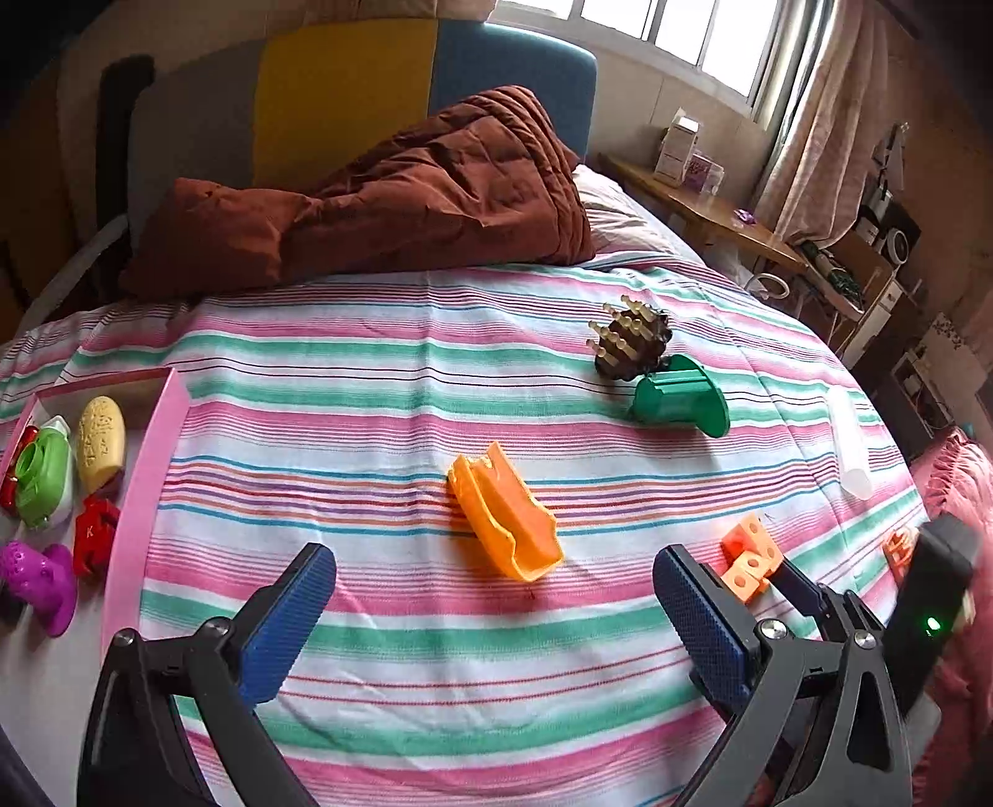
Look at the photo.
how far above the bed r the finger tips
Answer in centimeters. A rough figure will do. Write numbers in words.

Five centimetres

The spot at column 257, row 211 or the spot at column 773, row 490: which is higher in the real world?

The spot at column 257, row 211

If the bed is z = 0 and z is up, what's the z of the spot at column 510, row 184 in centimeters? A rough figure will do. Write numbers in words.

Seven centimetres

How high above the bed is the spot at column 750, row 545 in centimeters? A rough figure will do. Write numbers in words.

Two centimetres

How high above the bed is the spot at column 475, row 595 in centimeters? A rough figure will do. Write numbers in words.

Zero centimetres

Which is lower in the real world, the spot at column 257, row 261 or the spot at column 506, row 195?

The spot at column 257, row 261

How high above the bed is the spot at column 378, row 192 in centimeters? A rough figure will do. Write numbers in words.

Seven centimetres

